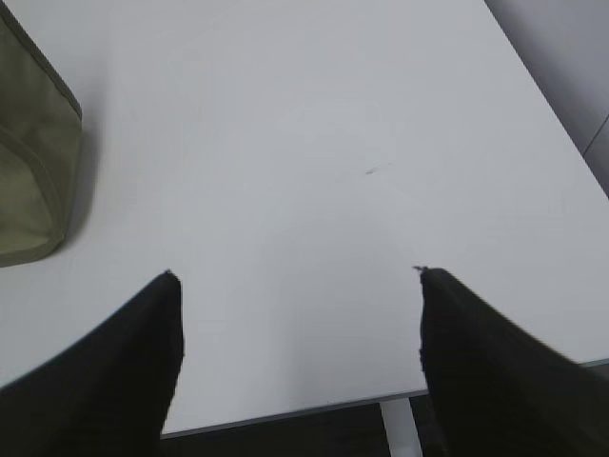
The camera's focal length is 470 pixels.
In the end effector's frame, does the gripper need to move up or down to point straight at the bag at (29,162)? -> down
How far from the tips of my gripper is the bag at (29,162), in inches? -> 12.0 inches
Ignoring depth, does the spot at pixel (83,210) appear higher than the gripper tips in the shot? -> yes
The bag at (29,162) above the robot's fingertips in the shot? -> yes
